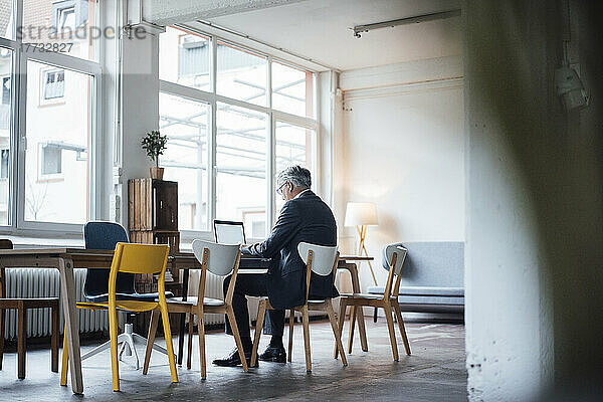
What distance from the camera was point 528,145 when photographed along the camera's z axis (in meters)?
2.29

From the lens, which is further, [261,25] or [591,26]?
[261,25]

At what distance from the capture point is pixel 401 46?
32.4 ft

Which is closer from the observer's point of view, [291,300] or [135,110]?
[291,300]

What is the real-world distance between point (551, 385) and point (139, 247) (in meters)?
2.62

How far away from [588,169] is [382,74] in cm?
821

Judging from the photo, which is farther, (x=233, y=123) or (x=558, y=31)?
(x=233, y=123)

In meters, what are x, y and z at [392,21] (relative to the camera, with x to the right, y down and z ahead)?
(0.99, -1.95, 8.75)

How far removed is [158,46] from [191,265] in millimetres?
3541

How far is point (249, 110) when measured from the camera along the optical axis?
9.82 metres

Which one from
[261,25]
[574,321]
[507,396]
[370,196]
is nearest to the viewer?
[507,396]

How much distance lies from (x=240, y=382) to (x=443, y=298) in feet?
16.4

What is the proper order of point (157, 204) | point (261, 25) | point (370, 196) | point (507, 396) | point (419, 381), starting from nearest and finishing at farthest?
point (507, 396) < point (419, 381) < point (157, 204) < point (261, 25) < point (370, 196)

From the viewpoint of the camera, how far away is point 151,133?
786 centimetres

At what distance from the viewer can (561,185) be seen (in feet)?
8.36

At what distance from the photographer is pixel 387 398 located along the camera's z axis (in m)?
4.06

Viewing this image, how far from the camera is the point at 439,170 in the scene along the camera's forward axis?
10.4 metres

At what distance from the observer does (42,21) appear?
7211 mm

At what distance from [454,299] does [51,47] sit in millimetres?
5073

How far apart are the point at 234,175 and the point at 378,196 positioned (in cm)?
225

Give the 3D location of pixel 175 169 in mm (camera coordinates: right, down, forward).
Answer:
(-1357, -341, 8641)

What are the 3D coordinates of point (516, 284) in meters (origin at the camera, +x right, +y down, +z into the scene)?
(0.60, 0.23, 2.25)

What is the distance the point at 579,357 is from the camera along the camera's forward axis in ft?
8.57
